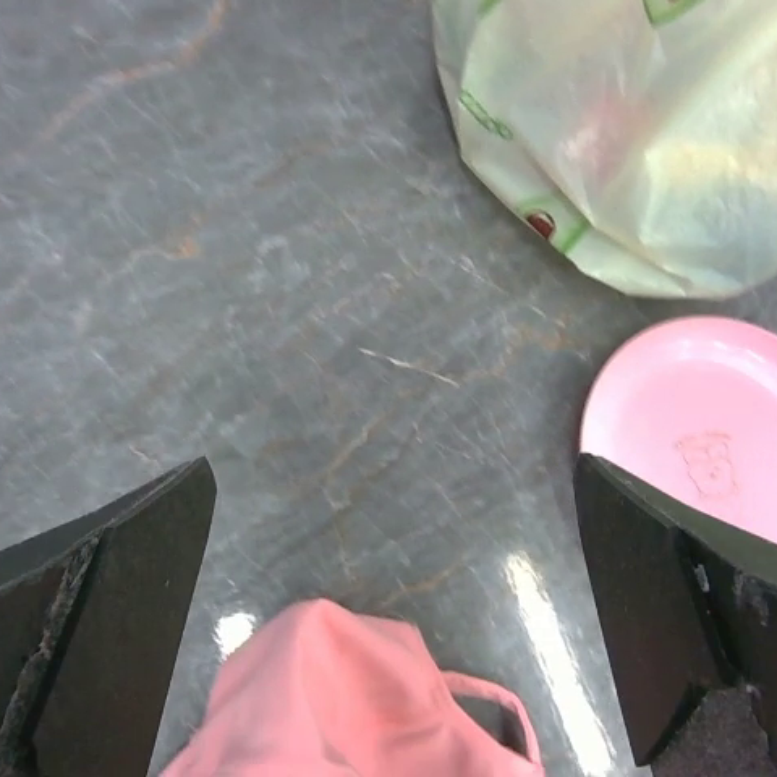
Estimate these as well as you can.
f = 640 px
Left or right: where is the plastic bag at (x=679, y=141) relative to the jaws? right
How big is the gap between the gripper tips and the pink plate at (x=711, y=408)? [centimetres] roughly 34.8 cm
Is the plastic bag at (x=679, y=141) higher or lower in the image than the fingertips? In the image, the plastic bag at (x=679, y=141) appears higher than the fingertips.
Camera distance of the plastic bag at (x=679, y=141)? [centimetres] Estimated at 33.4 cm.
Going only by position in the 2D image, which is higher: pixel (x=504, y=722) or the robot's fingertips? The robot's fingertips are higher in the 2D image.
